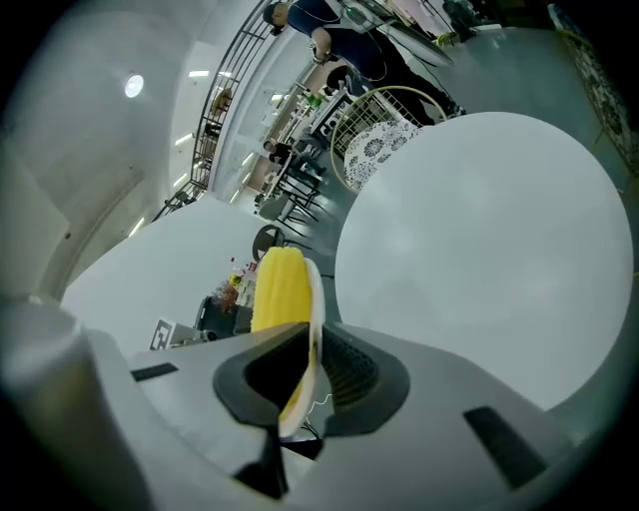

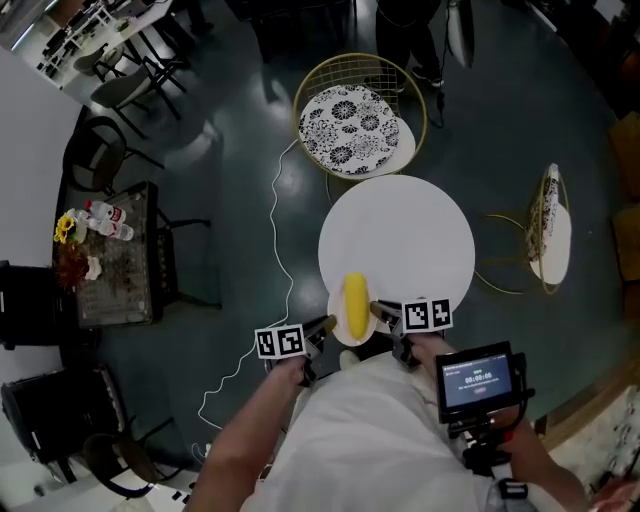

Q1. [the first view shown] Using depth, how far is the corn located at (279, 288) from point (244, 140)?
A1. 5.26 m

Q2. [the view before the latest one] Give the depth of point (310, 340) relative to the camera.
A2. 0.10 m

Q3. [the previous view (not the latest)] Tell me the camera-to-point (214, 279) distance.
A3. 2.17 m

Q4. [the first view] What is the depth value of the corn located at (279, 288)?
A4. 0.12 m

